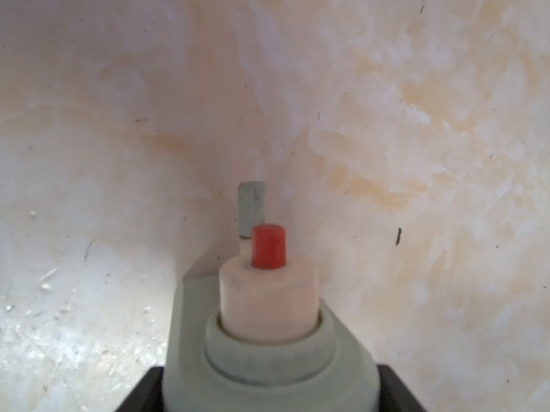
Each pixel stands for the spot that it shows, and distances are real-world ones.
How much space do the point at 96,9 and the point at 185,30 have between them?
31 mm

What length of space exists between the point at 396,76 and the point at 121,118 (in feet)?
0.426

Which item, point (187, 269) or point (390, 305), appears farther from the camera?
point (390, 305)

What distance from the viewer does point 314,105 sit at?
151 millimetres

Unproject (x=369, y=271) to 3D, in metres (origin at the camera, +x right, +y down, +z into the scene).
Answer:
(0.051, 0.033, 0.178)

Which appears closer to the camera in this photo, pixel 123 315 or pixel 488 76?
pixel 123 315

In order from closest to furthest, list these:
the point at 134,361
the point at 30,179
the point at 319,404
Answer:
1. the point at 319,404
2. the point at 30,179
3. the point at 134,361

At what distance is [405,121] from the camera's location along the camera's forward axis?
0.171 meters

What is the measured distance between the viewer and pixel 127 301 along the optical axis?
135 millimetres

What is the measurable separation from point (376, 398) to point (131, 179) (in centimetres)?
10.8

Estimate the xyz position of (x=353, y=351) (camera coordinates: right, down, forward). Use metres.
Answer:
(0.021, 0.036, 0.089)

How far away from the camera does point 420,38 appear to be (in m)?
0.166

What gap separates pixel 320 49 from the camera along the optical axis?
0.485 ft

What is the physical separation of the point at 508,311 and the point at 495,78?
14.3 centimetres

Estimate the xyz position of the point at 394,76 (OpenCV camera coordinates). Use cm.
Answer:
(5.9, -6.1, 16.4)

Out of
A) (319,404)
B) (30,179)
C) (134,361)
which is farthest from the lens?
(134,361)

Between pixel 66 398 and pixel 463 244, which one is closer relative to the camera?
pixel 66 398

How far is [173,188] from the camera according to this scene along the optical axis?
0.134 metres

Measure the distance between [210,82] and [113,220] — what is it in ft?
0.213

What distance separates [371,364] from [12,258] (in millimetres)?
127

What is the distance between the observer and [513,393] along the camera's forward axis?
24.3 centimetres

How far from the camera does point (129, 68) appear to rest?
0.121 metres

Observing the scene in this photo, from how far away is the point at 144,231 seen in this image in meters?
0.133
